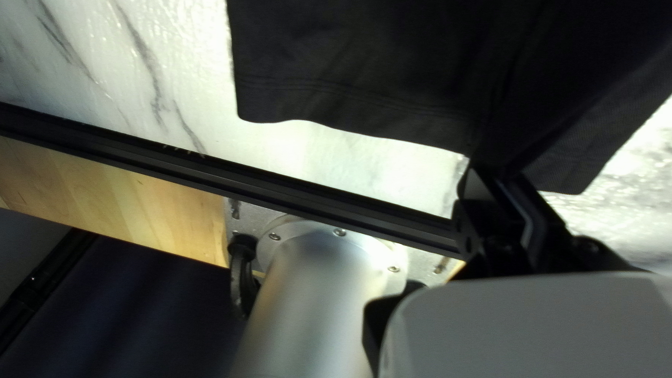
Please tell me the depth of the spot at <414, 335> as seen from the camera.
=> 0.073 m
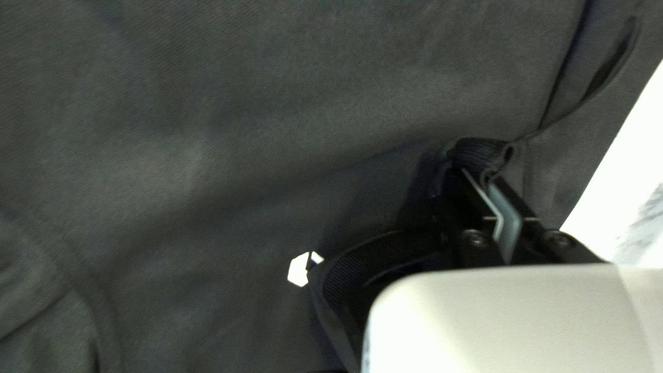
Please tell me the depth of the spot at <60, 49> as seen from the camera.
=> 0.106 m
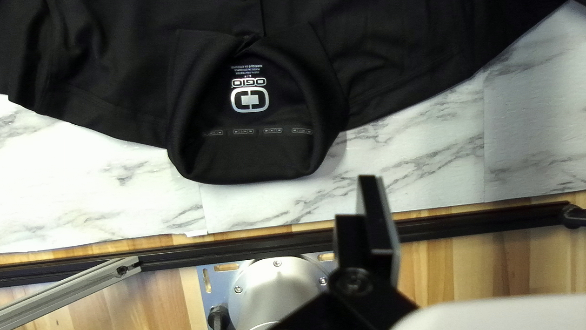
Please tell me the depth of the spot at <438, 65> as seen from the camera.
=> 0.489 m
